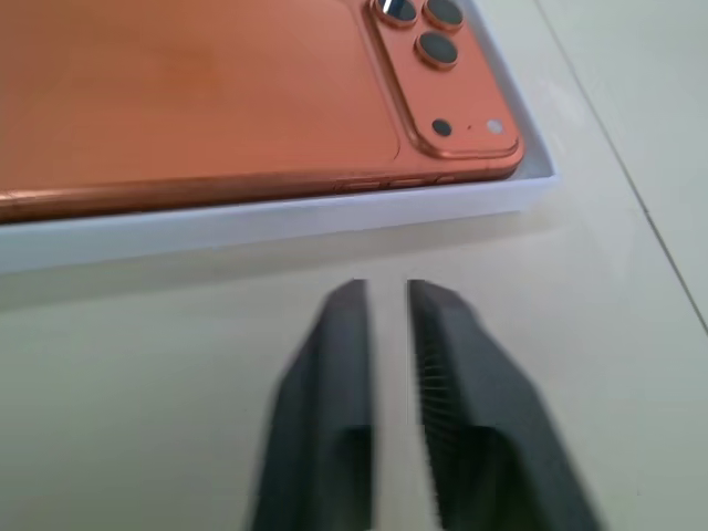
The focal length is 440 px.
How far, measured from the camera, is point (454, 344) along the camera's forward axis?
0.070 m

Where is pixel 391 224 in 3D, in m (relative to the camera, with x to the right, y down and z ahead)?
(0.014, -0.014, 0.145)

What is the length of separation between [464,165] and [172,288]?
0.095m

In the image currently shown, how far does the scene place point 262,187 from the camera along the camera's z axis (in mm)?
113

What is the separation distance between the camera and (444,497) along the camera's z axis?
69 millimetres

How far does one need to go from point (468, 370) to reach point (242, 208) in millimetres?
70

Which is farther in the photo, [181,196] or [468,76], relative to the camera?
[468,76]

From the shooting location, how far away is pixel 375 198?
0.420 feet

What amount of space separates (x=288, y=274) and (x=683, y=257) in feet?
0.574

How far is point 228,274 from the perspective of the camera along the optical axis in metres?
0.119

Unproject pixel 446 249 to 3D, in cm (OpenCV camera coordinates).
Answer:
(3.4, -0.5, 15.0)

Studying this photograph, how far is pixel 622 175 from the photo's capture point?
0.199m

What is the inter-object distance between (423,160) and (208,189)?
0.215 feet

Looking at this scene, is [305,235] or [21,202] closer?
[21,202]

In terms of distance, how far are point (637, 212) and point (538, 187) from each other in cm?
7.1

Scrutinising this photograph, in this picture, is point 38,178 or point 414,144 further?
point 414,144

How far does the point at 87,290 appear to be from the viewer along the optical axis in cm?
10.7

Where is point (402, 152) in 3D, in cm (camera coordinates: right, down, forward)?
(1.6, -3.5, 13.4)

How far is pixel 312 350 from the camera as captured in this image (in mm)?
73

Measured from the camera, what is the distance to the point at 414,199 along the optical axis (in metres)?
0.136

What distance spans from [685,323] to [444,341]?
6.10 inches
